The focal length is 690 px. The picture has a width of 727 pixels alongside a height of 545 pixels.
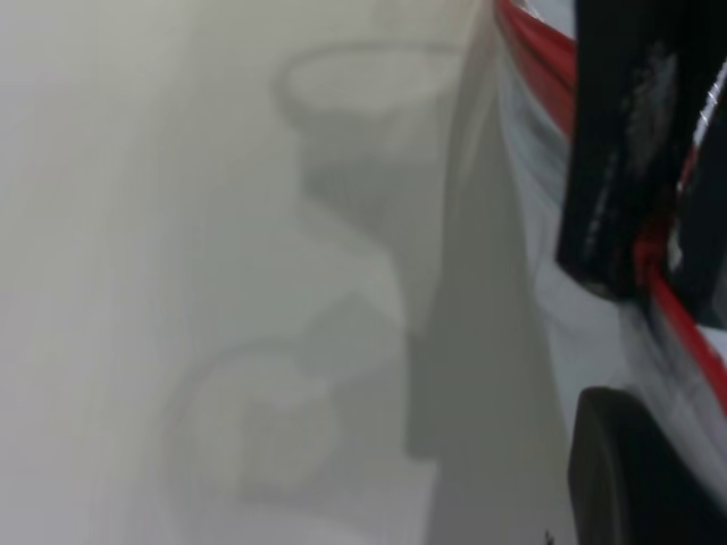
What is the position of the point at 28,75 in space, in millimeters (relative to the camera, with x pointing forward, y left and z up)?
(271, 132, 79)

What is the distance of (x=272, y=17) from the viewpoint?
288 millimetres

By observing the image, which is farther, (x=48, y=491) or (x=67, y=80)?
(x=67, y=80)

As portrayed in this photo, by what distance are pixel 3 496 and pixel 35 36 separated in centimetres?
18.1

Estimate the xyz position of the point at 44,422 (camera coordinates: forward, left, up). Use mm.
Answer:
(210, 98, -43)

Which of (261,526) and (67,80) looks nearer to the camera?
(261,526)

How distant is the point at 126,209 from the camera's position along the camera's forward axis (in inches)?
9.66

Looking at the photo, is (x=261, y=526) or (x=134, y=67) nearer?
(x=261, y=526)

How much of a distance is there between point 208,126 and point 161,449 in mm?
121

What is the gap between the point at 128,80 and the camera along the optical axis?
0.272 metres

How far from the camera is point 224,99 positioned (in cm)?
26.9

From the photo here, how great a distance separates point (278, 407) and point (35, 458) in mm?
71

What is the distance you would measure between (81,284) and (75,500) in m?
0.070

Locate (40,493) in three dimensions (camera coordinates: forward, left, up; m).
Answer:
(0.201, 0.095, -0.061)

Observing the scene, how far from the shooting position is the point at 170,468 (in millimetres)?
206

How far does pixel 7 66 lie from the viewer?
0.273m

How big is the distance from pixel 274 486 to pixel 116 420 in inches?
2.05

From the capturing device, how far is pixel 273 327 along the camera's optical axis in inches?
8.97

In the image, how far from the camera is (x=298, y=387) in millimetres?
219

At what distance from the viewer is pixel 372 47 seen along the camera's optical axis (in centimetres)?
28.3

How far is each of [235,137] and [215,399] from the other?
0.331 feet
